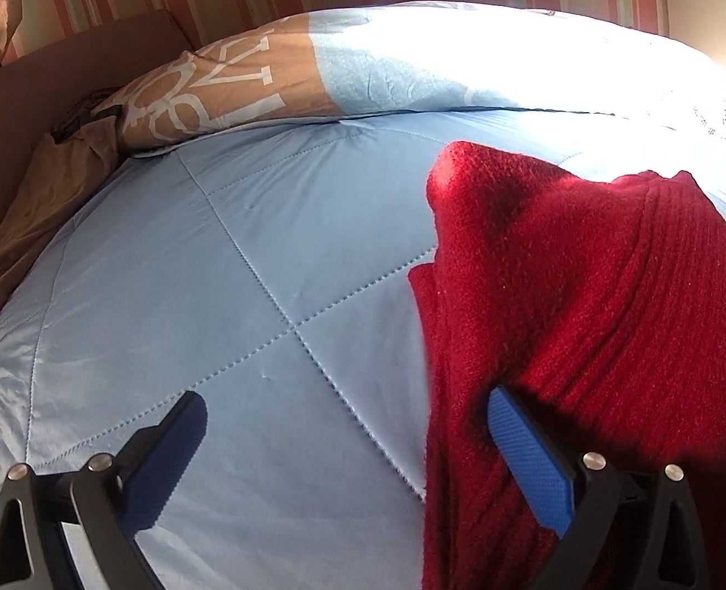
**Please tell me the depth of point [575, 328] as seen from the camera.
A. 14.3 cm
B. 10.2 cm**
B. 10.2 cm

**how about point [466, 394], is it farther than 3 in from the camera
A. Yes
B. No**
A. Yes

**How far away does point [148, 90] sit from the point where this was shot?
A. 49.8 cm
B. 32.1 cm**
A. 49.8 cm

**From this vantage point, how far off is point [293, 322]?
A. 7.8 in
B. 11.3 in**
A. 7.8 in

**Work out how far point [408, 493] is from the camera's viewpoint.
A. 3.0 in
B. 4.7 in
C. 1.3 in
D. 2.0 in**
B. 4.7 in

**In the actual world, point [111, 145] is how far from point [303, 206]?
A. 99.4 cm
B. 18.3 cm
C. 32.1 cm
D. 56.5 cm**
D. 56.5 cm

